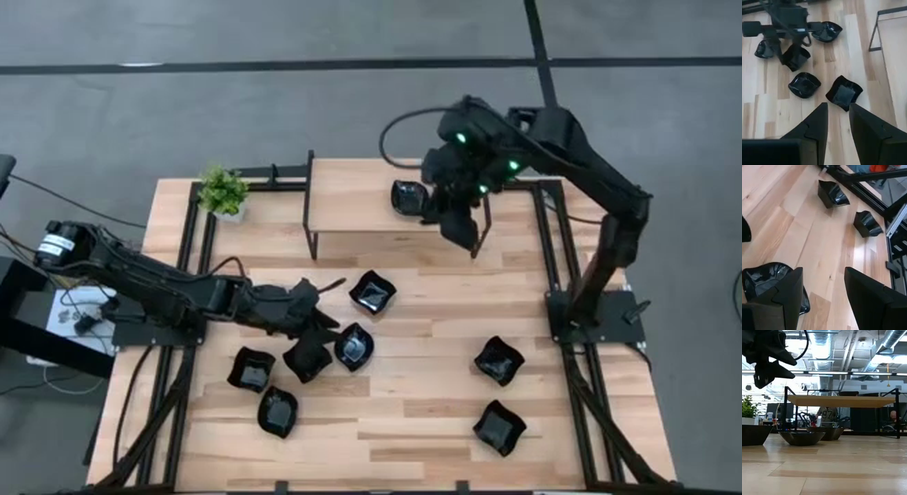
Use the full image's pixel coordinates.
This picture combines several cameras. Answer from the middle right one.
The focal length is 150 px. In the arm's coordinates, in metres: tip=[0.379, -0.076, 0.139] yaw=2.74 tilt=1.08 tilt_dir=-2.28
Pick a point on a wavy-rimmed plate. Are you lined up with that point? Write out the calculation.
Wavy-rimmed plate: pixel (769, 282)
Where the gripper would land if lowered straight down: (769, 317)
Error right in the image ≈ -0.014 m
Error up in the image ≈ 0.041 m
Image right, in the arm's axes = (cos(yaw), sin(yaw)) = (cos(2.74), sin(2.74)) = (-0.920, 0.391)
Image up, in the arm's axes = (-sin(yaw), cos(yaw)) = (-0.391, -0.920)
Move = error right × image right + error up × image up = -0.014 × (-0.920, 0.391) + 0.041 × (-0.391, -0.920) = (-0.003, -0.043) m
Goal = tip + move = (0.379, -0.076) + (-0.003, -0.043) = (0.376, -0.119) m
Length of the move = √((-0.003)² + (-0.043)²) = 0.043 m
Lined up (within 0.02 m)? 0.043 ≥ 0.02, so no
